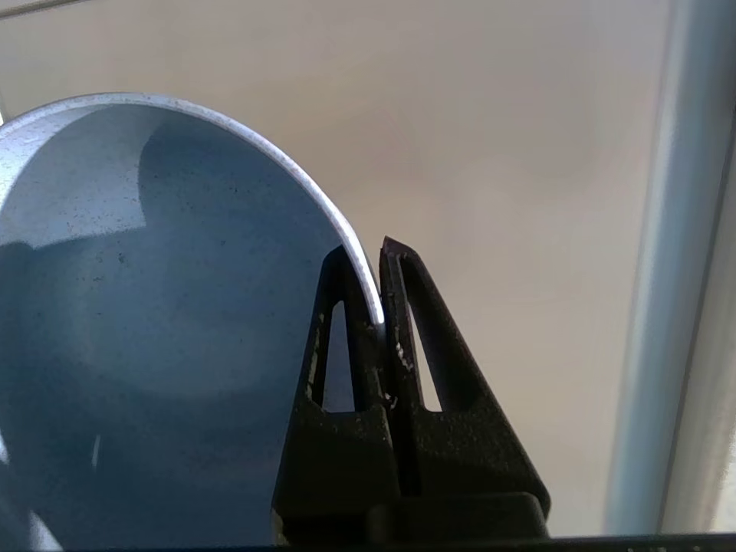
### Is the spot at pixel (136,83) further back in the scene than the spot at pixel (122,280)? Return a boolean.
True

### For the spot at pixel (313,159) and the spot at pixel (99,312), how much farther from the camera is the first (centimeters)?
Approx. 4.9 centimetres.

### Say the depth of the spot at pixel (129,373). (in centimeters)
Approx. 16.4 centimetres.

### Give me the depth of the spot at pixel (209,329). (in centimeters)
Approx. 16.3 centimetres.

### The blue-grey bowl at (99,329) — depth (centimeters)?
Approx. 16.1 centimetres.

